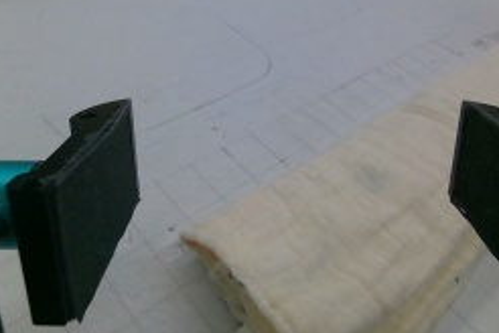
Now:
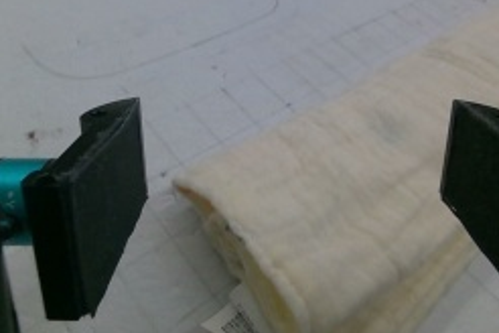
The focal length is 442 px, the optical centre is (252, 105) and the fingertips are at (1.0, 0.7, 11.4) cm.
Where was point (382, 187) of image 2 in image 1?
[366, 234]
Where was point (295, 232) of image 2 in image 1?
[289, 277]
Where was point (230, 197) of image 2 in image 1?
[231, 247]
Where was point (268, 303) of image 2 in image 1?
out of view
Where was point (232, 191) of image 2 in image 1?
[233, 242]
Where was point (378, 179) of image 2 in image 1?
[363, 227]
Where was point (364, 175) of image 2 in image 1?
[350, 223]
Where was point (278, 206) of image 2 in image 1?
[274, 253]
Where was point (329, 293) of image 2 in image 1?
[320, 330]
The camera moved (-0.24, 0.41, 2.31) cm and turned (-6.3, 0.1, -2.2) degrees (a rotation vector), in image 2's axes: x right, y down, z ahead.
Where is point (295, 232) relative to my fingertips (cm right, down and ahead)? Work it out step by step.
In image 1: (289, 277)
Lens distortion: small, but the parallax is too slight for a reliable depth
Depth ≈ 13.7 cm
Right of the camera = (x - centre x) * depth / focal length = (295 - 252) * 13.7 / 442 = 1.3 cm
Down from the camera = (y - centre y) * depth / focal length = (232 - 105) * 13.7 / 442 = 3.9 cm
From the fingertips = (right, down, depth) - fingertips = (1.3, 3.9, 13.7) - (1.0, 0.7, 11.4) = (0.3, 3.2, 2.3) cm
Between the fingers? no
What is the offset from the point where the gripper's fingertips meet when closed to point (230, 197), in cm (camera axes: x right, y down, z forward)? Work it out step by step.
In image 1: (231, 247)
Lens distortion: small
Corrected for the turn = (231, 247) rotated by (6.3, -0.1, 2.2) degrees = (226, 194)
Disparity in x = 226 - 230 = -4 px, too small to triangulate
Depth ≈ 14.3 cm
Right of the camera = (x - centre x) * depth / focal length = (230 - 252) * 14.3 / 442 = -0.7 cm
Down from the camera = (y - centre y) * depth / focal length = (197 - 105) * 14.3 / 442 = 3.0 cm
From the fingertips = (right, down, depth) - fingertips = (-0.7, 3.0, 14.3) - (1.0, 0.7, 11.4) = (-1.7, 2.3, 2.9) cm
Between the fingers? no
